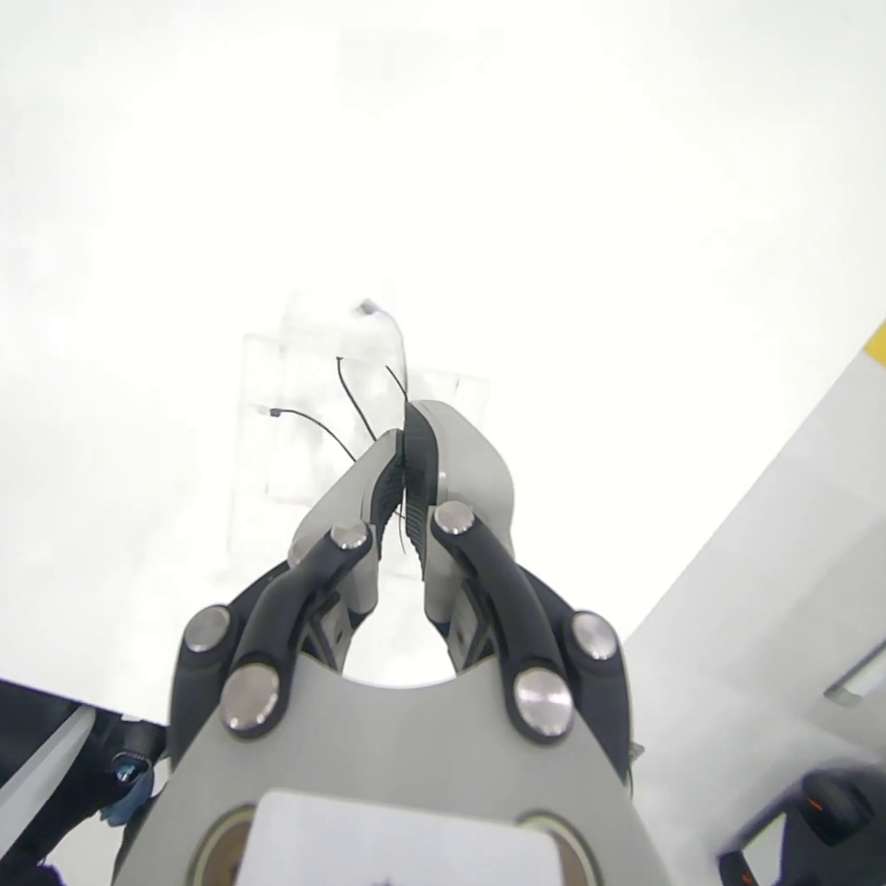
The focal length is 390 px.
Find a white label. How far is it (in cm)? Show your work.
Location: (402, 849)
Edge pixels: (245, 850), (559, 850)
Apparent size = 559 − 245 = 314 px
Real size ≈ 3.5 cm
Depth = focal length × real size ÷ apparent size = 390 × 3.5 ÷ 314 = 4.3 cm
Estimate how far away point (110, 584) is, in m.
0.212
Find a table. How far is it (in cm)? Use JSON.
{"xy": [74, 257], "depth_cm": 16.3}
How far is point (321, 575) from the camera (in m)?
0.078
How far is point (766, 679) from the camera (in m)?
1.163
